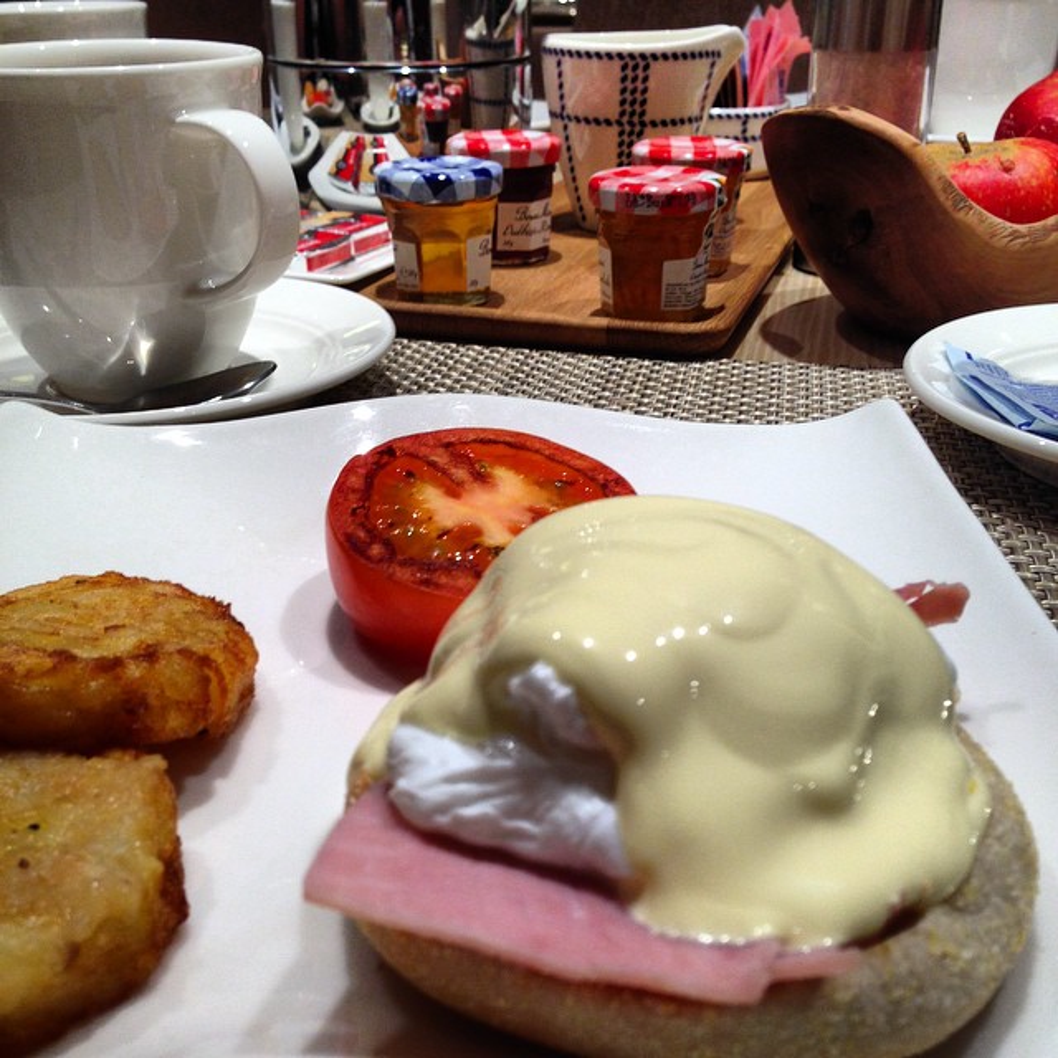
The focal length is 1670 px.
How far do you reckon the grilled tomato half at [440, 523] is from the slice of ham at [533, 913]? That's roughly 11.0 centimeters.
Depth-wise, which is further back, the orange marmalade jar at [655, 238] or the grilled tomato half? The more distant is the orange marmalade jar.
Could you check which is nearer to the camera, the slice of ham at [533, 913] or the wooden tray? It's the slice of ham.
